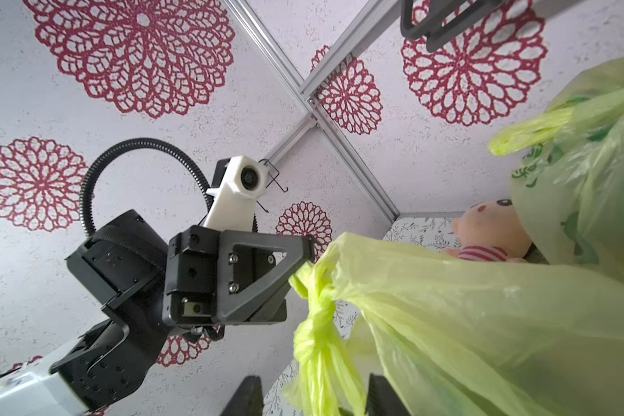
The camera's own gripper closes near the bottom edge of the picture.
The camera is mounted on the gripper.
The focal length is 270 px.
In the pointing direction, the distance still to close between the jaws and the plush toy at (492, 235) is 12.1 in.
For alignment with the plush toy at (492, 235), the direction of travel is right.
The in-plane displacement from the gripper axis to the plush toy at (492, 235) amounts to 10.4 in to the right and 3.6 in down.
